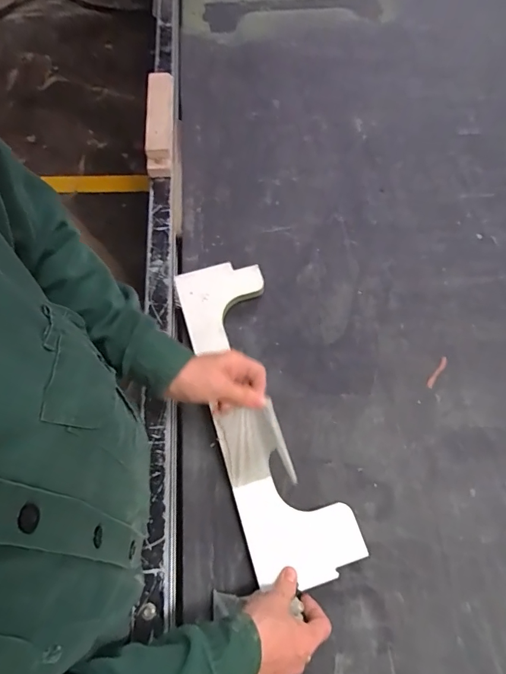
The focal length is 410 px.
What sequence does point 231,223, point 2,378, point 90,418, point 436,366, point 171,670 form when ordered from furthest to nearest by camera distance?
point 231,223, point 436,366, point 171,670, point 90,418, point 2,378

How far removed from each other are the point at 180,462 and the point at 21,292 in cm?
34.6

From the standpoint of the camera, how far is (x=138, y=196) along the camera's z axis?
6.220 ft

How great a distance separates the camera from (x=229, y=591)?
1.506 ft

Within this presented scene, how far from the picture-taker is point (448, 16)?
1.073 metres

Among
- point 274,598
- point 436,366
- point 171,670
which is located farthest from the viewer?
point 436,366

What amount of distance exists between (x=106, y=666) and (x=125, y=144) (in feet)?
7.027

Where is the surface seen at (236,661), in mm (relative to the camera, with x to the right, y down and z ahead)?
(-14, 279, 353)

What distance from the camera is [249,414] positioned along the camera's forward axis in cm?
46.5

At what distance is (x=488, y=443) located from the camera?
21.54 inches

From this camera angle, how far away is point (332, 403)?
0.569 m

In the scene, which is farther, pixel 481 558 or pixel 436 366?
pixel 436 366

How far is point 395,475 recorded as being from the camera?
20.72 inches

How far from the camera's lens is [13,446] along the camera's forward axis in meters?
0.221

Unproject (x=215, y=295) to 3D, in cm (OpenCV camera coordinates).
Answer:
(-5.6, -6.3, 61.5)

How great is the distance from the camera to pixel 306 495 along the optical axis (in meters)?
0.508

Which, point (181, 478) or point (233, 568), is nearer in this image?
point (233, 568)

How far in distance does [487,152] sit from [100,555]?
36.11 inches

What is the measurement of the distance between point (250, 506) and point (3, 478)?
0.335 meters

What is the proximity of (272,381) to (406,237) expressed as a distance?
1.176ft

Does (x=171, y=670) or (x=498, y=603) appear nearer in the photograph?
(x=171, y=670)

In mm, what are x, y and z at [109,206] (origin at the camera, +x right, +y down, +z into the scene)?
(-661, -601, 1893)

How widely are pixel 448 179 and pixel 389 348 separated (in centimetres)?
38.4
